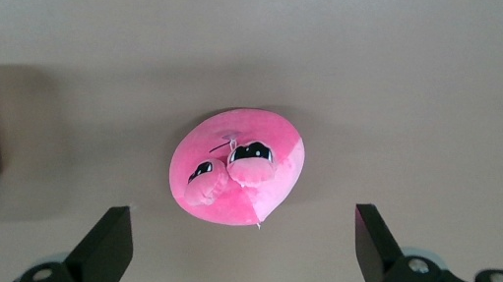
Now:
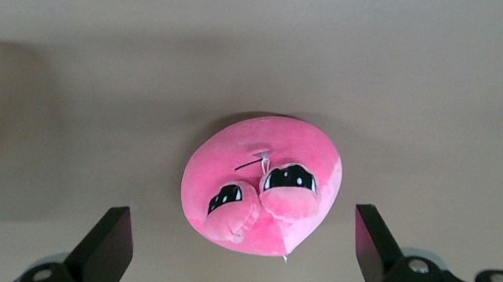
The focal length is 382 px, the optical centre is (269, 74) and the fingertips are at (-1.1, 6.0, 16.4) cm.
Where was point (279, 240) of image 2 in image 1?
[249, 207]
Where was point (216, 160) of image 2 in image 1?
[194, 146]
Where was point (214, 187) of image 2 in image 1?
[192, 166]
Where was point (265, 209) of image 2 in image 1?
[231, 178]
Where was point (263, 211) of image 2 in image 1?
[230, 180]
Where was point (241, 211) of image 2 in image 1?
[211, 179]
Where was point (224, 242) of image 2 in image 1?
[200, 206]
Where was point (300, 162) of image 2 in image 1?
[261, 140]
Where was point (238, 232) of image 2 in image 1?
[209, 195]
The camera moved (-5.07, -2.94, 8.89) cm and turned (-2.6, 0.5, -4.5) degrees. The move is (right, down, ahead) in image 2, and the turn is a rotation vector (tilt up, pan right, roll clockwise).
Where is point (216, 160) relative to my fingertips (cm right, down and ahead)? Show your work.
Match in image 1: (194, 146)
Lens distortion: small
Corrected for the turn = (194, 146) rotated by (2.6, -0.5, 4.5) degrees = (186, 122)
Disparity in y = 122 - 160 = -38 px
Pixels from centre = 122 - 74 = 48 px
Depth = (focal length × move down - pixels from centre × move ahead) / disparity = (382 × (-2.94) - 48 × 8.89) / (-38) = (-1123.08 - 426.72) / (-38) = -1549.8 / (-38) = 40.8 cm
Right of the camera = (x - centre x) × depth / focal length = (216 - 269) × 40.8 / 382 = -5.7 cm
Down from the camera = (y - centre y) × depth / focal length = (160 - 74) × 40.8 / 382 = 9.2 cm
Offset = (right, down, depth) - fingertips = (-5.7, 9.2, 40.8) - (-1.1, 6.0, 16.4) = (-4.6, 3.2, 24.4) cm
Would closing now pinch that exact spot? no
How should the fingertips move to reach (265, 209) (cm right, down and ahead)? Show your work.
Match in image 1: (231, 178)
Lens distortion: small
Corrected for the turn = (231, 178) rotated by (2.6, -0.5, 4.5) degrees = (221, 156)
Disparity in y = 156 - 209 = -53 px
Pixels from centre = 156 - 74 = 82 px
Depth = (focal length × move down - pixels from centre × move ahead) / disparity = (382 × (-2.94) - 82 × 8.89) / (-53) = (-1123.08 - 728.98) / (-53) = -1852.06 / (-53) = 34.9 cm
Right of the camera ≈ -0.4 cm
Down from the camera ≈ 12.5 cm
Offset = (right, down, depth) - fingertips = (-0.4, 12.5, 34.9) - (-1.1, 6.0, 16.4) = (0.7, 6.5, 18.5) cm
Would closing now pinch that exact spot? no
